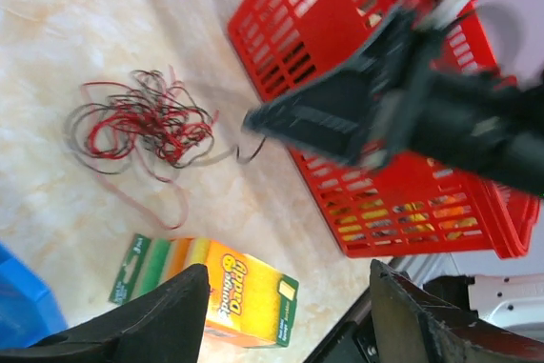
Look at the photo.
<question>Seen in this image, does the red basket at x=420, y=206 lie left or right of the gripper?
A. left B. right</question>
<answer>B</answer>
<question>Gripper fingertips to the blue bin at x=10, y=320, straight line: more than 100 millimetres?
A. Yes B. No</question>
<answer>A</answer>
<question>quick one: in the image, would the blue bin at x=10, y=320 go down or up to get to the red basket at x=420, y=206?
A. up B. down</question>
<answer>A</answer>
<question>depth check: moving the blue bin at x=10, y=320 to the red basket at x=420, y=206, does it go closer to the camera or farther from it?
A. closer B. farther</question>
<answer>B</answer>
